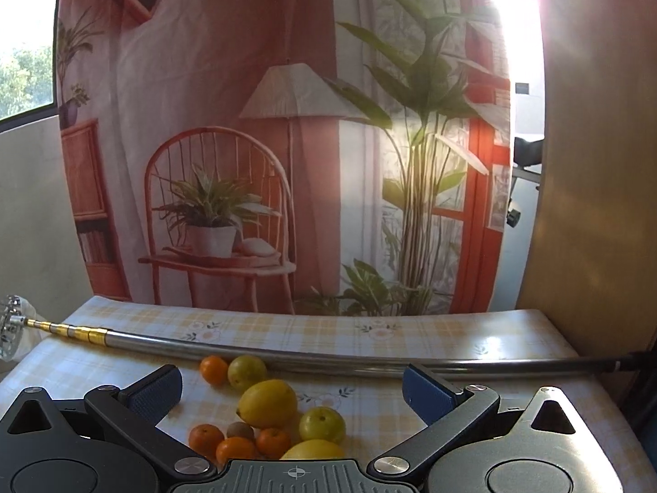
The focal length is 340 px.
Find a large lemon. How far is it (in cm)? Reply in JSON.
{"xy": [267, 403], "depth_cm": 33.1}
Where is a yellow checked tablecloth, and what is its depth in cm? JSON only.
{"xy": [399, 333], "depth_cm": 50.4}
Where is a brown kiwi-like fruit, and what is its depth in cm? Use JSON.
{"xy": [241, 431], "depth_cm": 32.7}
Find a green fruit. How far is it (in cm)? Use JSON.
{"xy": [247, 372], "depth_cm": 38.8}
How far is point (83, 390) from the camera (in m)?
0.40
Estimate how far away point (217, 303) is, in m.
0.94
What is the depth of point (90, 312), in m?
0.60
